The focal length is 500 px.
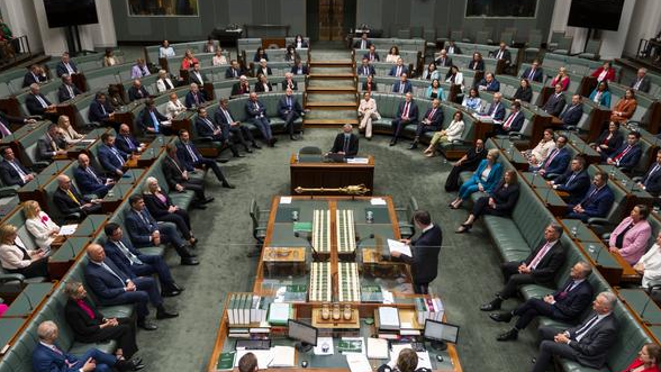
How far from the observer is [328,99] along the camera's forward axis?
13475mm

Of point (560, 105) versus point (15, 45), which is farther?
point (15, 45)

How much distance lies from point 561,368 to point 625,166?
488 cm

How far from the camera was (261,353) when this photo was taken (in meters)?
4.46

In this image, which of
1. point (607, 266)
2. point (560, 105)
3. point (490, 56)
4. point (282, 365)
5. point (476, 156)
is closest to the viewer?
point (282, 365)

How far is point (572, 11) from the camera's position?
1679cm

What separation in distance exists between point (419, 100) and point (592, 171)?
4.78m

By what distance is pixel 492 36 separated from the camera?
1974cm

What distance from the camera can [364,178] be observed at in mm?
8688

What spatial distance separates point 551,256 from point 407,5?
15848 millimetres

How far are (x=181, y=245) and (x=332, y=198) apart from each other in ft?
7.43

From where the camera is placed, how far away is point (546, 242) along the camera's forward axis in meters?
5.82

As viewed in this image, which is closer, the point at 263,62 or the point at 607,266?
the point at 607,266

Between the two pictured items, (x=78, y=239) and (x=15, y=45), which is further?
(x=15, y=45)

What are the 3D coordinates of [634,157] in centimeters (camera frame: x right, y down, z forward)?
(503, -46, 838)

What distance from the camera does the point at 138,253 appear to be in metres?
6.24

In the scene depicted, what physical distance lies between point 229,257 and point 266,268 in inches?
64.9

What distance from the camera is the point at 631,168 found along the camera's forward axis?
845cm

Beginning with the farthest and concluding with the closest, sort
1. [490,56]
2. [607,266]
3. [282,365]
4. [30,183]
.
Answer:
[490,56] > [30,183] > [607,266] > [282,365]

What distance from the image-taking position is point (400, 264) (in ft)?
18.3

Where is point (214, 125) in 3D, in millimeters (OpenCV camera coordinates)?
(-2408, -1255, 10409)

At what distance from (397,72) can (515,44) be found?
742cm

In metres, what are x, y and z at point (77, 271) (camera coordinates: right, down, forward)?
(-2.61, 0.88, 5.16)
